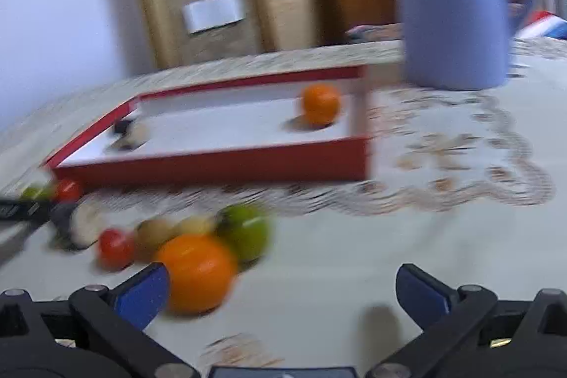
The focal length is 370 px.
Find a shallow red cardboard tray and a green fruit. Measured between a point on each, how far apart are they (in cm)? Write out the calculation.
Shallow red cardboard tray: at (233, 131), depth ≈ 38.8 cm
Green fruit: at (242, 226), depth ≈ 19.9 cm
Gap across the image ≈ 7.9 cm
Depth gap = 38.8 - 19.9 = 18.9 cm
Straight-line distance = √(gap across the image² + depth gap²) = √(7.9² + 18.9²) = 20.5 cm
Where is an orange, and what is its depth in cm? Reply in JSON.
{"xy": [203, 268], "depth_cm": 17.5}
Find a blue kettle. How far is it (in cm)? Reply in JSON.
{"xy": [457, 22], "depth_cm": 37.1}
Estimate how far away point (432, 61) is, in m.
0.409
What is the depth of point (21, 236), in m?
0.282
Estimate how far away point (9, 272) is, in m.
0.235
